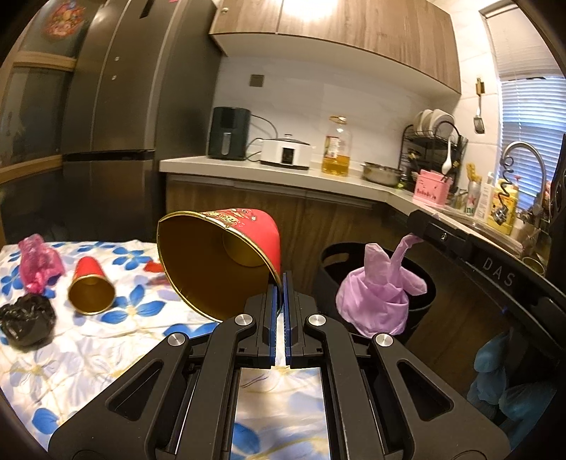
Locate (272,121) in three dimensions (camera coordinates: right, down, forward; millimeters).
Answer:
(-53, -664, 1270)

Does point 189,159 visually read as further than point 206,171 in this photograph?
Yes

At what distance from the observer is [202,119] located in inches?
45.22

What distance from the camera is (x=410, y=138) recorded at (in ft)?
3.923

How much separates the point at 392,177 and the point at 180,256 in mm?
1252

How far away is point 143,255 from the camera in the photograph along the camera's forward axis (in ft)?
1.300

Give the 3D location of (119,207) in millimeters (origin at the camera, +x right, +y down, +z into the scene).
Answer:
(-715, -77, 762)

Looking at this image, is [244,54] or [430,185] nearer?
[430,185]

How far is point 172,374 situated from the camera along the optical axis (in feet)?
0.161

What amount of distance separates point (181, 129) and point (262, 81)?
652mm

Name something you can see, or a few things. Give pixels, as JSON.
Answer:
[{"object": "black crumpled bag", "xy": [27, 320]}, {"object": "pink wrapper", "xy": [37, 264]}, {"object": "black bin", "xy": [417, 304]}, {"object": "floral-cloth table", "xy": [106, 354]}]

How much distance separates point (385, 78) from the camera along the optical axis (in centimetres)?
107.9

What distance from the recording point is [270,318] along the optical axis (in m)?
0.085

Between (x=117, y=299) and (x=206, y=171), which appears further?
(x=206, y=171)

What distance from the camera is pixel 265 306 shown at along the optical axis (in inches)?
3.63

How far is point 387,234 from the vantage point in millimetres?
815

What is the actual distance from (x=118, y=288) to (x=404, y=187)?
1.504 metres

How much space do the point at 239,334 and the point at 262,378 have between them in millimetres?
186
